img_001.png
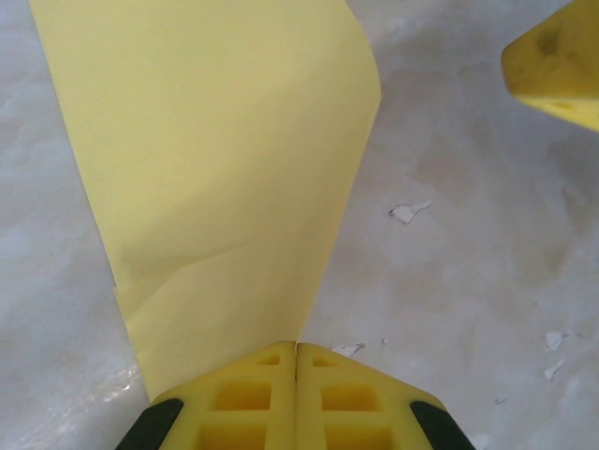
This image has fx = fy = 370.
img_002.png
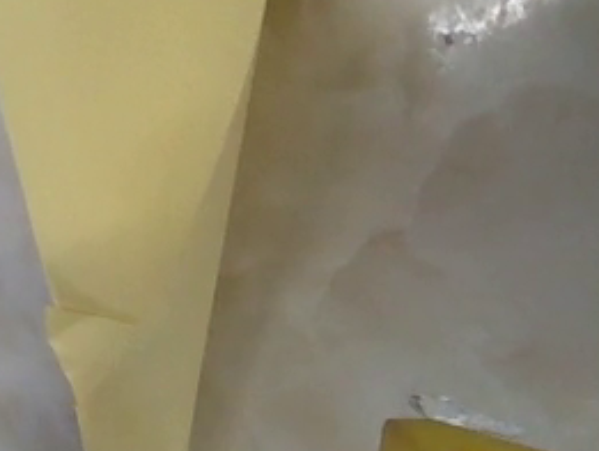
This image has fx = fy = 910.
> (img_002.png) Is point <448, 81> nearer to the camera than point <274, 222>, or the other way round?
point <448, 81>
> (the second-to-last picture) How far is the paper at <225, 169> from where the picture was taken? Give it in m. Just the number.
0.114
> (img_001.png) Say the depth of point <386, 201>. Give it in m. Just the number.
0.127
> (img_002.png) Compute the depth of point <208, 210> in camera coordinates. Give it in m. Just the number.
0.158
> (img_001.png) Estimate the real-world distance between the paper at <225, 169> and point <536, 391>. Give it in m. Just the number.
0.131
